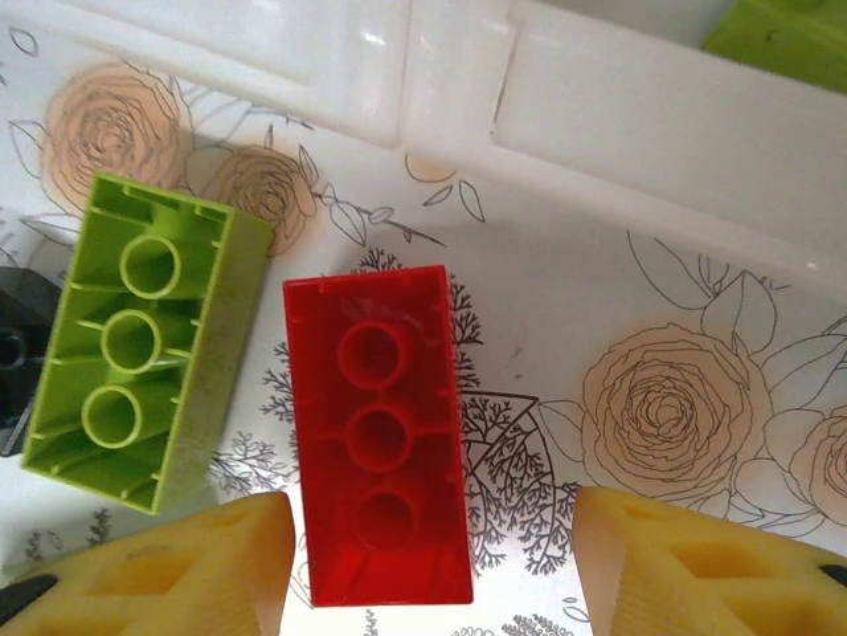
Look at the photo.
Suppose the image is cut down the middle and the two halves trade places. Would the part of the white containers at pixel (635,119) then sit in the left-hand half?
yes

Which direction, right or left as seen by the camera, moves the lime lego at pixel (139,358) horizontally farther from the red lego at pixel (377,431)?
left

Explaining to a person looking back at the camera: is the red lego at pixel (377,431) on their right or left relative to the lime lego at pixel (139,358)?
left

